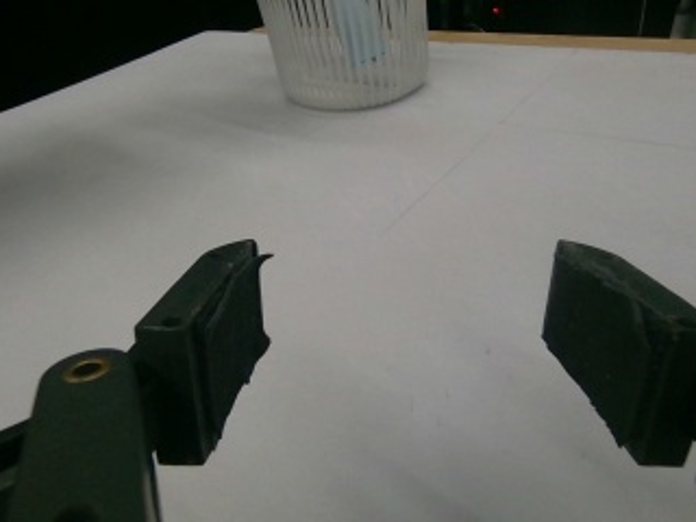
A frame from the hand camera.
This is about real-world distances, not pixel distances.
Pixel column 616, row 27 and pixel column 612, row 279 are 1.696 m apart.
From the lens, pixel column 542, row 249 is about 0.204 m away.
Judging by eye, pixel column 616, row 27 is 1.405 m from the camera.
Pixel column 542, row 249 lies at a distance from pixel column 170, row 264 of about 0.180 m.
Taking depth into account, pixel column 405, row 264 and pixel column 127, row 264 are 0.146 m apart.
